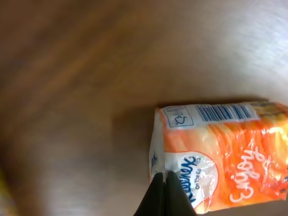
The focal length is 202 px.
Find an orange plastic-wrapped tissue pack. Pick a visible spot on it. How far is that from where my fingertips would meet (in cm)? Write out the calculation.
Where the fingertips would meet: at (165, 183), depth ≈ 9.5 cm
Orange plastic-wrapped tissue pack: at (248, 155), depth ≈ 9.5 cm
Ahead = object depth - fingertip depth = 9.5 - 9.5 = 0.0 cm
Right of the fingertips ≈ 3.9 cm
Down from the fingertips ≈ -1.3 cm
Distance = √(ahead² + right² + down²) = √(0.0² + 3.9² + (-1.3)²) = 4.1 cm
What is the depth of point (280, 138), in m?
0.097
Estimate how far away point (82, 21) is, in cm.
8.1
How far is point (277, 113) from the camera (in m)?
0.102
